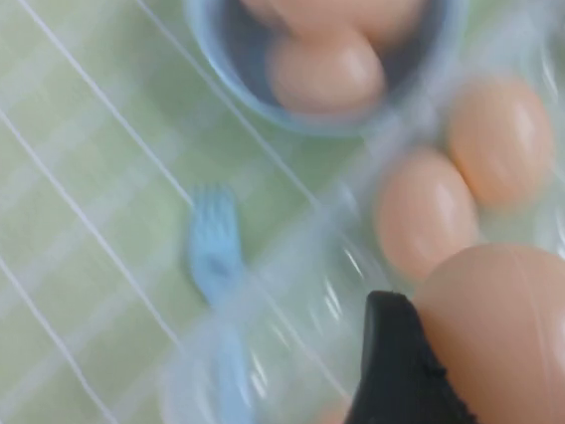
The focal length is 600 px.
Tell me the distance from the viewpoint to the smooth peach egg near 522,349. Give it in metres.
About 0.11 metres.
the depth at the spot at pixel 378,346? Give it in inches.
About 4 inches.
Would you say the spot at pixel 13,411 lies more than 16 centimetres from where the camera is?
Yes.
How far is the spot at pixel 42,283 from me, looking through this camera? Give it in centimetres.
About 35 centimetres.
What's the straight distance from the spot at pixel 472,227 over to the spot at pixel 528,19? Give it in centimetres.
About 12 centimetres.
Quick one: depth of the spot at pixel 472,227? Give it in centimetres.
About 29 centimetres.
